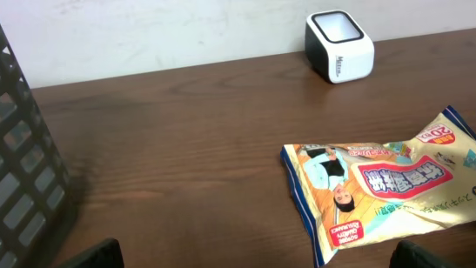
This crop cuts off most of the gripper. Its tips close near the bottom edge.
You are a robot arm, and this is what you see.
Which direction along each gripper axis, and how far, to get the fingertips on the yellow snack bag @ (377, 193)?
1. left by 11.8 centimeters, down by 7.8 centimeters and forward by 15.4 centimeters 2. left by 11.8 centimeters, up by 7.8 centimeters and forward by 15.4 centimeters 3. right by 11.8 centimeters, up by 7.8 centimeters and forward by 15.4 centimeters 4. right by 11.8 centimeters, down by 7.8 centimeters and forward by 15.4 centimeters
4
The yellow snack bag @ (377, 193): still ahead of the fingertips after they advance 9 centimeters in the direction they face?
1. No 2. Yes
2
